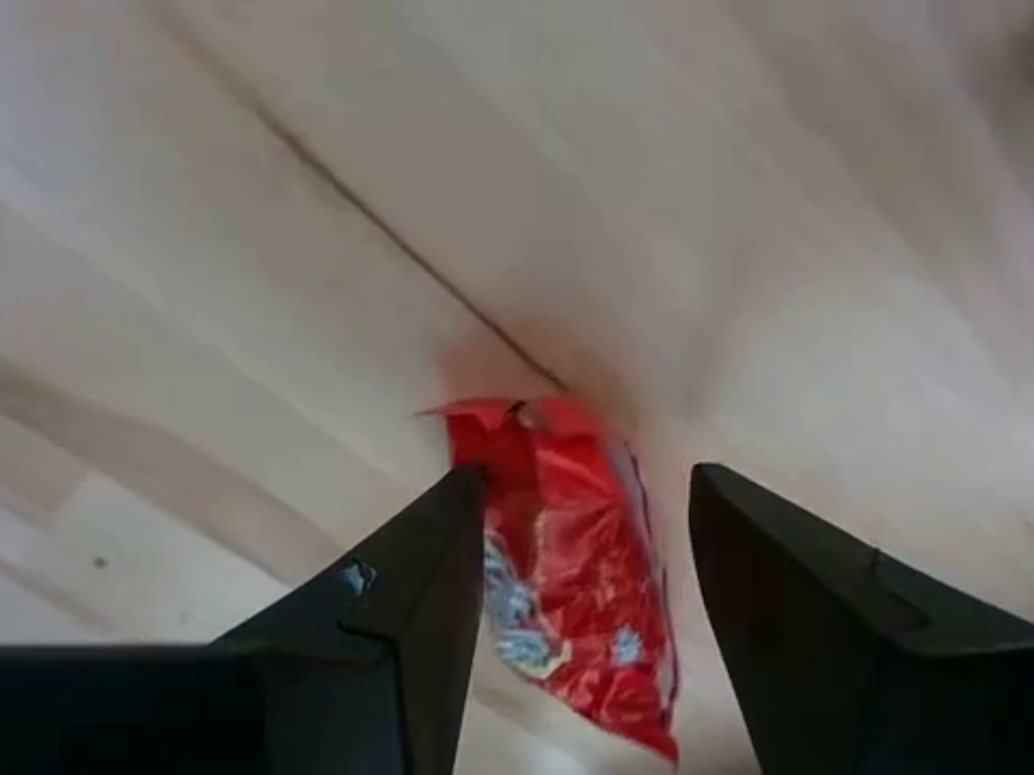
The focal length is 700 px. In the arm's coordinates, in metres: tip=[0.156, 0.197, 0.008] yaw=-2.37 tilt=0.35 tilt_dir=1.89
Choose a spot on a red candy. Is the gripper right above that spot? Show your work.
Red candy: pixel (575, 564)
Spot straight below the gripper: (605, 502)
Gap right in the image ≈ -0.004 m
Gap up in the image ≈ -0.006 m
Image right, in the arm's axes = (cos(yaw), sin(yaw)) = (cos(-2.37), sin(-2.37)) = (-0.717, -0.697)
Image up, in the arm's axes = (-sin(yaw), cos(yaw)) = (0.697, -0.717)
Move = gap right × image right + gap up × image up = -0.004 × (-0.717, -0.697) + (-0.006) × (0.697, -0.717) = (-0.001, 0.007) m
New position = tip + move = (0.156, 0.197) + (-0.001, 0.007) = (0.155, 0.204) m
Length of the move = √((-0.001)² + 0.007²) = 0.007 m
Lined up (within 0.02 m)? 0.007 < 0.02, so yes
